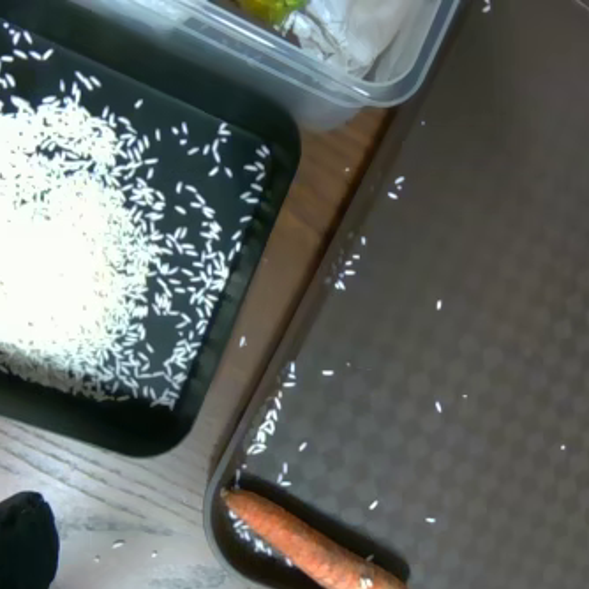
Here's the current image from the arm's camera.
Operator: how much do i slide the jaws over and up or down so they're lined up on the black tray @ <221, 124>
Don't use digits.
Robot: Left by fifty-four millimetres, then up by thirty millimetres
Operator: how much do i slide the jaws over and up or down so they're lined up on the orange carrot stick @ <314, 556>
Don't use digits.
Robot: Left by three millimetres, then down by one hundred eighty-nine millimetres
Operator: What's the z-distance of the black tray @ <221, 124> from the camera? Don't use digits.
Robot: Three hundred eleven millimetres
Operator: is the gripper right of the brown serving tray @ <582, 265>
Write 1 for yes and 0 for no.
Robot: 0
